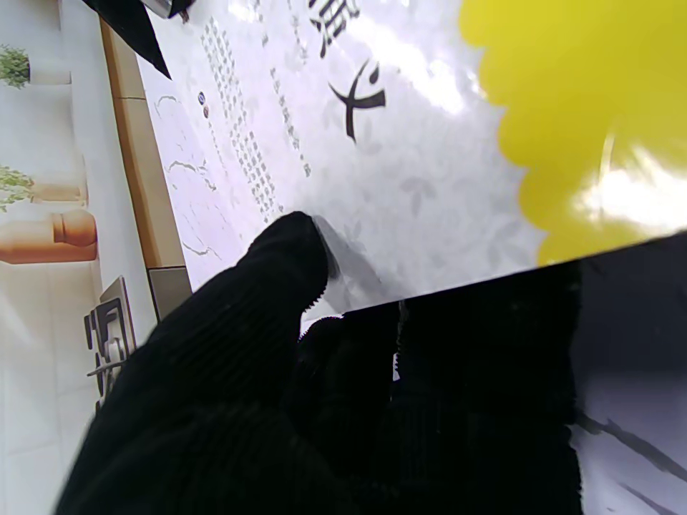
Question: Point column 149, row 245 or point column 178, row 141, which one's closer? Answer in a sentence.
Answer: Between point column 178, row 141 and point column 149, row 245, the one more in the foreground is point column 178, row 141.

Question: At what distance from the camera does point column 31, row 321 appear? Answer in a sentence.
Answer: Point column 31, row 321 has a depth from the camera of 48.8 centimetres.

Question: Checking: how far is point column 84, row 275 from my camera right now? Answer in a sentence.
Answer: The distance between the lens and point column 84, row 275 is 54.9 centimetres.

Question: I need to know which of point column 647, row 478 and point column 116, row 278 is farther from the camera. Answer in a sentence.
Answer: Measured from the camera, the farther of point column 647, row 478 and point column 116, row 278 is point column 116, row 278.

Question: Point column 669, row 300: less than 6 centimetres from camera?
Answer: no

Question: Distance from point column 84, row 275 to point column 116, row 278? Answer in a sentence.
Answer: The estimated distance from point column 84, row 275 to point column 116, row 278 is 4.1 centimetres.

